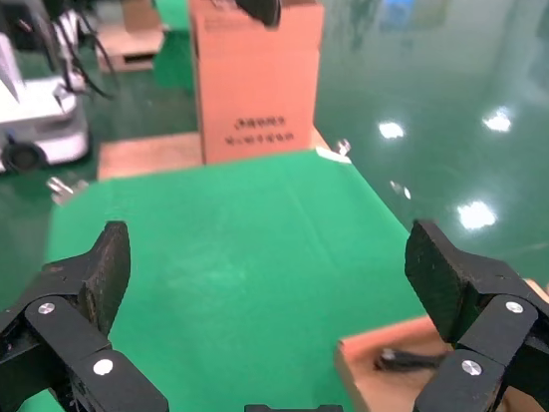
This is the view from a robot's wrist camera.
- What's the straight distance from the spot at <406, 75> over to the tall carton at pixel <257, 79>?
- 1.56 m.
- How far do you reckon the spot at <499, 121> is from the spot at <446, 42>?
- 1.06 m.
- For this photo, is the tall carton at pixel <257, 79> or the spot at <136, 280> closer to the camera?
- The spot at <136, 280>.
- How far off is the spot at <499, 121> from whoever took this picture?
- 2.26 m.
